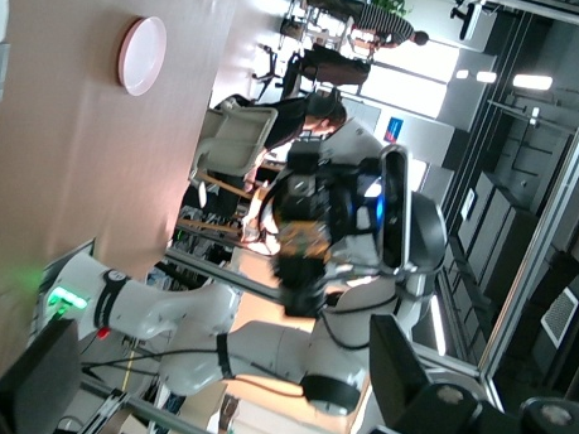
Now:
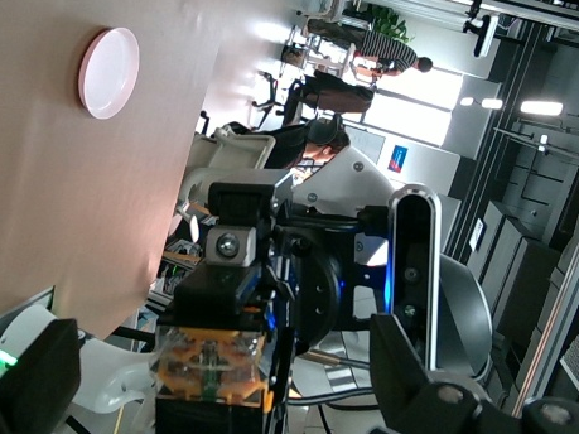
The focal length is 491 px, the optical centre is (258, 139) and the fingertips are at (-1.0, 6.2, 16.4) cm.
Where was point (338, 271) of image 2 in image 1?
[349, 198]
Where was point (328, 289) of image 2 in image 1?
[344, 209]
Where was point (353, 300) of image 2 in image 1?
[357, 217]
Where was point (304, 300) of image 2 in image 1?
[331, 217]
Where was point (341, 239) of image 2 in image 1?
[350, 179]
